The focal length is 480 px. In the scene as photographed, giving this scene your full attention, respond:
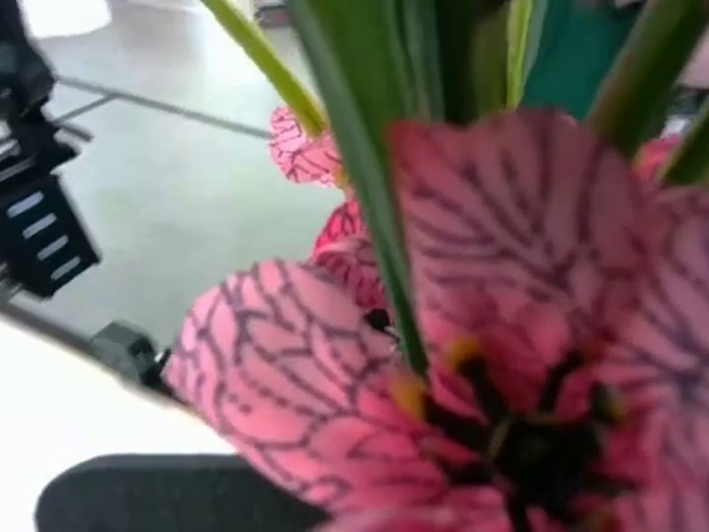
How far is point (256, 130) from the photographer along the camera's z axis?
117.62 inches

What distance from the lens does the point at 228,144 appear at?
2872 mm

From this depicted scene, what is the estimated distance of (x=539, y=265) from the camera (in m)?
0.060

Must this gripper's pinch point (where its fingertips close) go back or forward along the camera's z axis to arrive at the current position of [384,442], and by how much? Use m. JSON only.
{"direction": "back", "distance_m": 0.046}

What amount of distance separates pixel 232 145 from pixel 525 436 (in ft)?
9.763

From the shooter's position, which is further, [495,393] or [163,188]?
[163,188]

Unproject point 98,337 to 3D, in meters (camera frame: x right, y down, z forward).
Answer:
(-0.230, 0.065, 0.452)

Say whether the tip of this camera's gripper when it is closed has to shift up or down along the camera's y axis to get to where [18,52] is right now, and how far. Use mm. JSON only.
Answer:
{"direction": "up", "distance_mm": 319}

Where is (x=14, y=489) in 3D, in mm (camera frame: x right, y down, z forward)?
(-272, 180, 406)

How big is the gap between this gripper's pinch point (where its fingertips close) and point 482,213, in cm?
5.4

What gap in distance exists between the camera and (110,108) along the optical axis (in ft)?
10.685

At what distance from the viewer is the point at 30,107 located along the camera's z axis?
75.3cm

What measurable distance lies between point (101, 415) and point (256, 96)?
3.253m

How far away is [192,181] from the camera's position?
255.9 centimetres

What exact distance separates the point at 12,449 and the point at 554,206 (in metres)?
0.517

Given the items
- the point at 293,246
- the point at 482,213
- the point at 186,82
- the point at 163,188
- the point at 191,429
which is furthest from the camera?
the point at 186,82

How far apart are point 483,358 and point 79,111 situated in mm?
3758

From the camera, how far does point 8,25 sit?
2.290 ft

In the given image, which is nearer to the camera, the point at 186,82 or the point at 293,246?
the point at 293,246

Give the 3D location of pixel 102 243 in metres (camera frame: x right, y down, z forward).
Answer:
(-1.085, -0.099, 2.178)

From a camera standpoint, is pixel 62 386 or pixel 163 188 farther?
pixel 163 188

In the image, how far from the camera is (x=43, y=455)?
427 mm

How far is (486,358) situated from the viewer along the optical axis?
0.212 ft

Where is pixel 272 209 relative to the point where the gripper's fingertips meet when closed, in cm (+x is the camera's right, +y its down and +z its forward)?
(-40.8, -29.3, 224.4)

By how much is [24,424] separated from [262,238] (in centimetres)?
174.1

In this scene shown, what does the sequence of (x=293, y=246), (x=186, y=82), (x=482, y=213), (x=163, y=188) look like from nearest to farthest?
(x=482, y=213) → (x=293, y=246) → (x=163, y=188) → (x=186, y=82)

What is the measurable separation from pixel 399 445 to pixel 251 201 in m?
2.416
